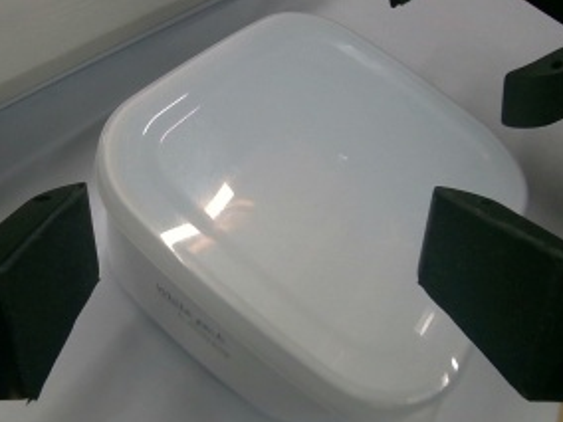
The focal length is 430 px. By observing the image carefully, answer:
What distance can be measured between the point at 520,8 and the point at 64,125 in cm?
39.8

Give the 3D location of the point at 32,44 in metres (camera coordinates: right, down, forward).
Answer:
(-0.108, -0.073, 0.176)

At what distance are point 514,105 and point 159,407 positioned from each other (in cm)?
14.3

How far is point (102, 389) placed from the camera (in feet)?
0.432

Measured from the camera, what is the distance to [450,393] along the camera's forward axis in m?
0.178

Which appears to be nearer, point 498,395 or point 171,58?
point 498,395

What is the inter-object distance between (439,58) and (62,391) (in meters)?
0.303

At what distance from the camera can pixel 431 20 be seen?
338mm

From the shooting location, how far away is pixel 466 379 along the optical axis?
0.608 feet

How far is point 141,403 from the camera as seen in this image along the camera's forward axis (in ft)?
0.440

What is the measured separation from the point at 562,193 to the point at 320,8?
0.190m

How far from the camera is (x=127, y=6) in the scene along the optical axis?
0.209 metres

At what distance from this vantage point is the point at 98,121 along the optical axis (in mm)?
185

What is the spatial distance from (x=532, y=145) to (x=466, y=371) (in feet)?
0.565

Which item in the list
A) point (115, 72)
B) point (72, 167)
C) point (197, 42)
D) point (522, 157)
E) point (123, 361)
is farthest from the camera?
point (522, 157)

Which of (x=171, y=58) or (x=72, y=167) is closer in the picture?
(x=72, y=167)

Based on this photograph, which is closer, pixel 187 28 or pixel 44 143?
pixel 44 143

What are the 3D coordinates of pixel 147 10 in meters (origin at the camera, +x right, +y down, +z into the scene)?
(-0.068, -0.102, 0.212)

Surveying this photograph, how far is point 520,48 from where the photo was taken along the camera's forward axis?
14.16 inches

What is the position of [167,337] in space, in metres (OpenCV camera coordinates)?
(-0.041, 0.045, 0.148)

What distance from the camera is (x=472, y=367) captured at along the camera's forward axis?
0.622 ft

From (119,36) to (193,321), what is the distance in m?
0.149

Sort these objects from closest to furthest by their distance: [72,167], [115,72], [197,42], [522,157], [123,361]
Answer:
1. [123,361]
2. [72,167]
3. [115,72]
4. [197,42]
5. [522,157]
